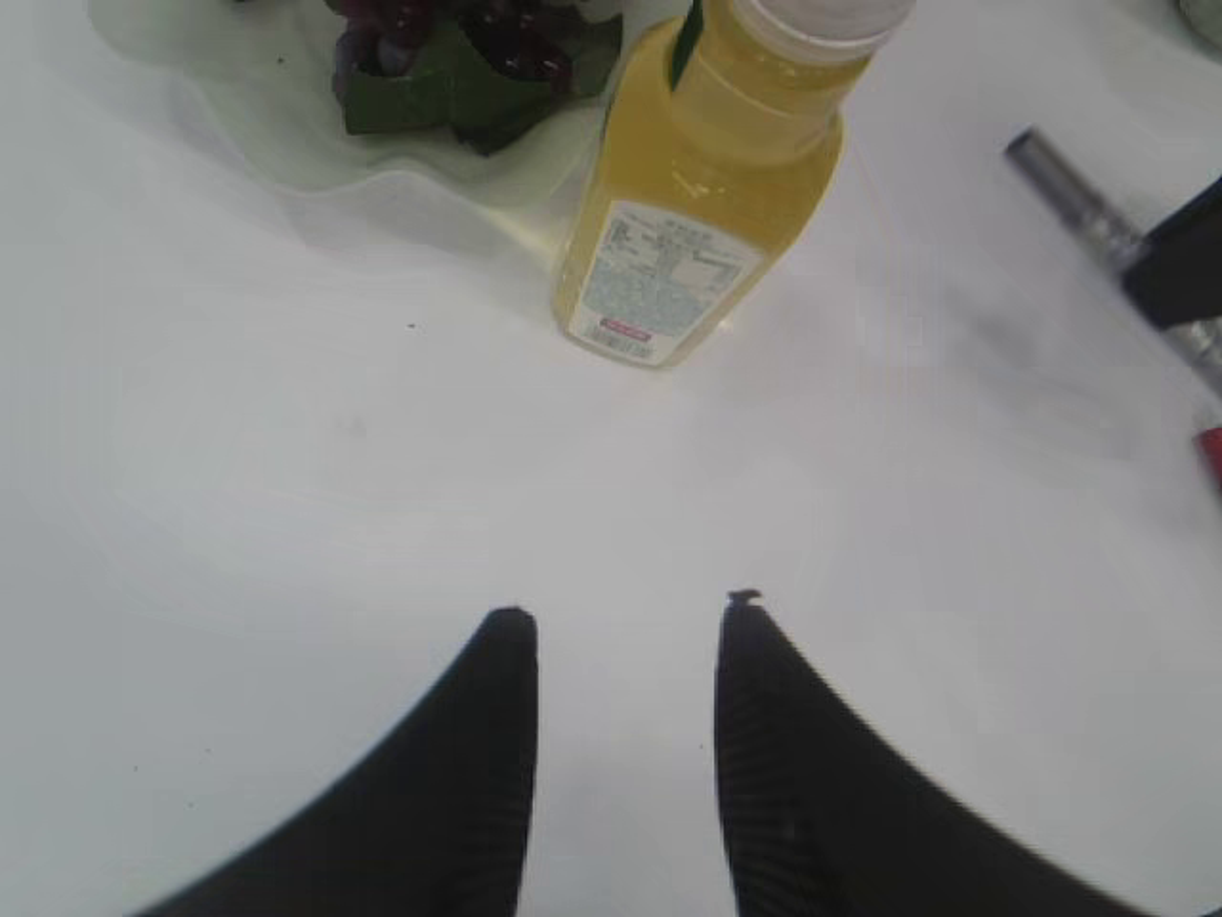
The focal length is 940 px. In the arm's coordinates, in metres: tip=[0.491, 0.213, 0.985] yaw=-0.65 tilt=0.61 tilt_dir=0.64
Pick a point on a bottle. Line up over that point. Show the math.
Bottle: pixel (718, 153)
Spot straight below the gripper: (502, 645)
Offset right in the picture: about 0.037 m
Offset up in the picture: about 0.117 m
Picture right, in the arm's axes = (cos(yaw), sin(yaw)) = (cos(-0.65), sin(-0.65)) = (0.796, -0.605)
Picture up, in the arm's axes = (-sin(yaw), cos(yaw)) = (0.605, 0.796)
Move = offset right * picture right + offset up * picture up = 0.037 * (0.796, -0.605) + 0.117 * (0.605, 0.796) = (0.100, 0.071) m
New position = tip + move = (0.491, 0.213) + (0.100, 0.071) = (0.591, 0.284) m
Distance to move = sqrt(0.100^2 + 0.071^2) = 0.123 m
Lined up to begin with (within 0.02 m)? 0.123 >= 0.02, so no
